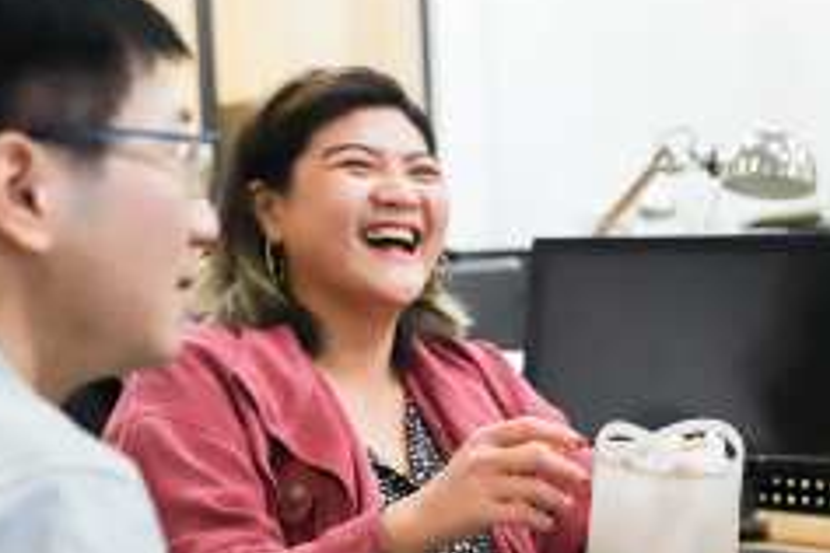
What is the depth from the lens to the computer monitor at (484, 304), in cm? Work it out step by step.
Edge pixels: (502, 249), (502, 349)
Actual size across the view ≈ 19.4 cm
Size in pixels = 349 - 249 = 100 px
Focal length ≈ 2030 px
Distance from the camera = focal length × actual size / size in pixels = 2030 × 19.4 / 100 = 393.8 cm
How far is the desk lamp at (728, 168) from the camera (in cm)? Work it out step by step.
Edge pixels: (593, 227), (817, 208)
Actual size across the view ≈ 36.7 cm
Size in pixels = √((817 - 593)² + (227 - 208)²) = 225 px
Distance from the camera = focal length × actual size / size in pixels = 2030 × 36.7 / 225 = 331.1 cm
